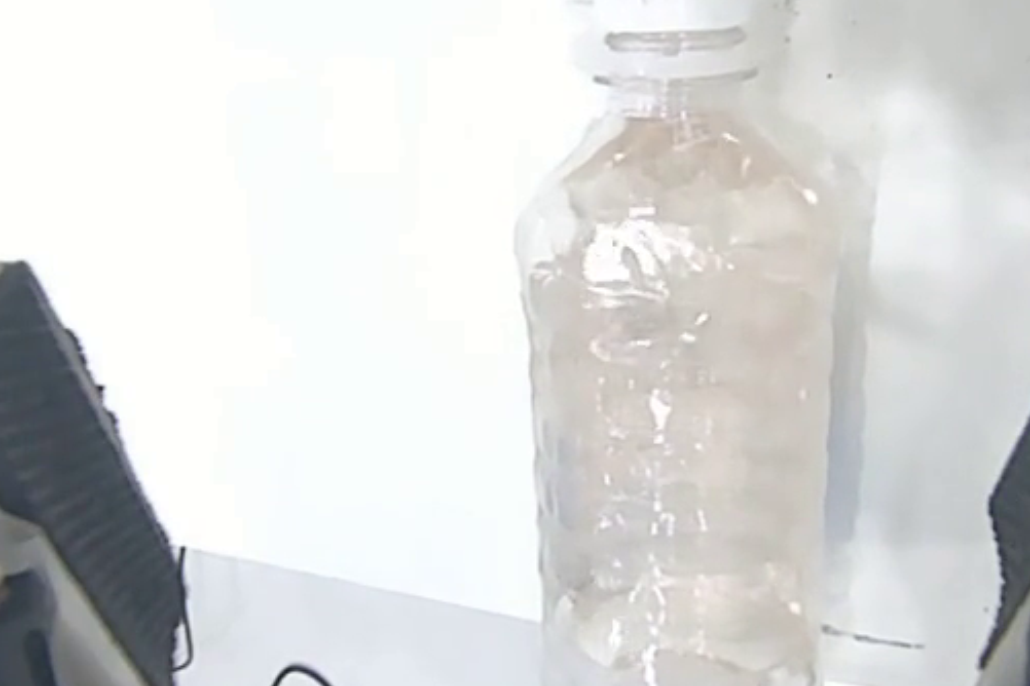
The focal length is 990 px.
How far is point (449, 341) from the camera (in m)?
0.263
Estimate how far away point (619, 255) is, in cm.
19.3
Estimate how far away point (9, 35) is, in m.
0.264
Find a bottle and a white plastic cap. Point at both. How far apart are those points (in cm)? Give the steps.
Bottle: at (673, 253), depth ~ 19.2 cm
White plastic cap: at (638, 19), depth ~ 18.2 cm
Offset in the image plane ~ 4.4 cm
Depth offset = 19.2 - 18.2 = 1.0 cm
Straight-line distance = sqrt(offset in the image plane**2 + depth offset**2) = sqrt(4.4**2 + 1.0**2) = 4.5 cm
